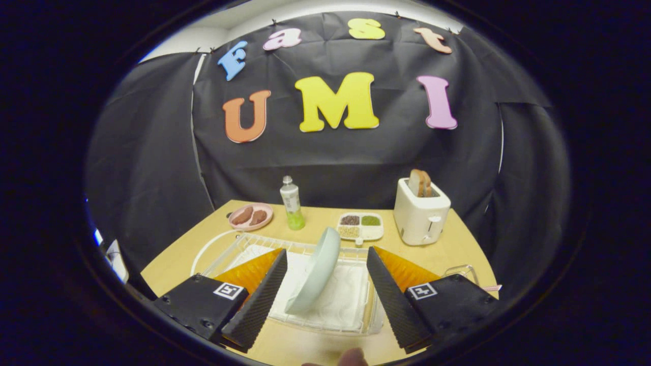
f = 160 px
Give an estimate of the distance between the surface at <402, 113> and the surface at <247, 128>. Use centimetres. Round it. Don't use digits.
Seventy-four centimetres.
The surface at <247, 128>: less than 200 centimetres from camera? (yes/no)
Yes.
Range to the surface at <402, 113> (centimetres)? Round it. Don't use digits.
Fifty-nine centimetres.
What's the distance from my viewpoint to the surface at <402, 126> (centimetres)? Round it. Don't use digits.
Sixty-one centimetres.
what is distance of the surface at <324, 75> to the camera
Use centimetres. Round it. Don't use digits.
Fifty-seven centimetres.
Compute the depth of the surface at <296, 95> in camera coordinates. Use centimetres. Round it. Don't use digits.
Sixty-two centimetres.
please estimate depth for the surface at <205, 122>
Use centimetres. Round it. Don't use digits.
Sixty-nine centimetres.
Along the viewing direction, how far away is the surface at <226, 85> (centimetres)? Round it. Don't use digits.
Sixty centimetres.
